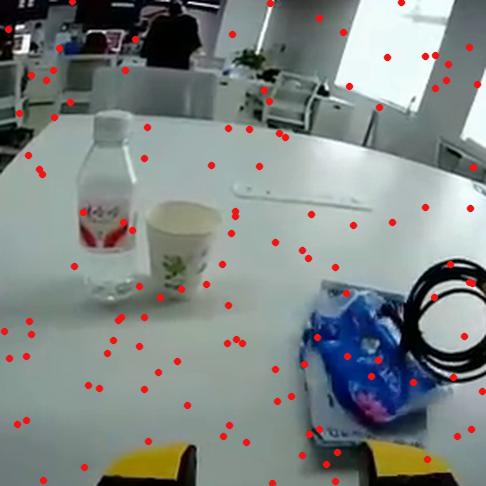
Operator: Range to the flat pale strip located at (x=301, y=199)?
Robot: 62.8 centimetres.
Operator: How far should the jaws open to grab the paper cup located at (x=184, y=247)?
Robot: 5.8 centimetres.
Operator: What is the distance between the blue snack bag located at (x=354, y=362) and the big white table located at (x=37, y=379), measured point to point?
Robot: 26.8 centimetres.
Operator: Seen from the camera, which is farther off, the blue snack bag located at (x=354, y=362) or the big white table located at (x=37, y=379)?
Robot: The blue snack bag.
